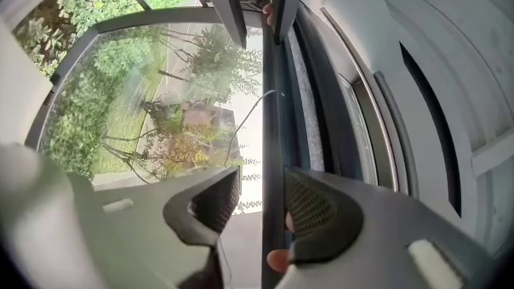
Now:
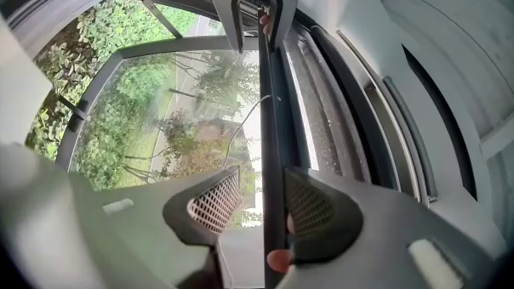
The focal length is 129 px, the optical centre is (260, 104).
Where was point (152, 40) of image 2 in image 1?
[127, 13]
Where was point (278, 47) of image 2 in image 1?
moved
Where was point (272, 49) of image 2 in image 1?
moved
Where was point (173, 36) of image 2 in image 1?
[143, 9]
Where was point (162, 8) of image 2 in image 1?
out of view
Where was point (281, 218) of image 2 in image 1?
on the gripper
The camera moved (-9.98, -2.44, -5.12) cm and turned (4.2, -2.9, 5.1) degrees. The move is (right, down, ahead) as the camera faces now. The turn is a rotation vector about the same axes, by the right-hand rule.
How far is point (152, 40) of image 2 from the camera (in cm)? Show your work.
Same point in image 1: (127, 13)
Lens distortion: too large to triangulate
Depth by eye ≈ 39.1 cm
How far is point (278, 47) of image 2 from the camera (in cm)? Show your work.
Same point in image 1: it moved, so can't triangulate
Depth by eye ≈ 17.9 cm
